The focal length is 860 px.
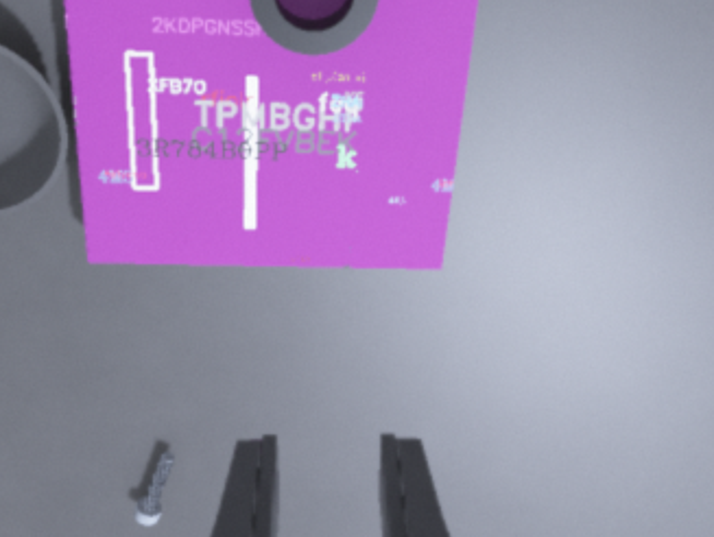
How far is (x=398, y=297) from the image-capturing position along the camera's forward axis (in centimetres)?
46.0

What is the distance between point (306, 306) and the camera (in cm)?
45.9

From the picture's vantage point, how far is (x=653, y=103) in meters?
0.413

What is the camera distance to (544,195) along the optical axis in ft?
1.426

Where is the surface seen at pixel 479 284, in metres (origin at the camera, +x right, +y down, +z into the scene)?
(0.064, 0.008, 0.460)

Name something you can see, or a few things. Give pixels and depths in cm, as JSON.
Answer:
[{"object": "bolt", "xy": [151, 498], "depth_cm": 50.7}]

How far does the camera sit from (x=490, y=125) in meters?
0.412

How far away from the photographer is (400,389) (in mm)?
493

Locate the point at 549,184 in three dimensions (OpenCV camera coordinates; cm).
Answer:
(9.6, -4.2, 43.2)

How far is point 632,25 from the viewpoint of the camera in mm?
392

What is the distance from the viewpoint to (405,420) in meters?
0.505
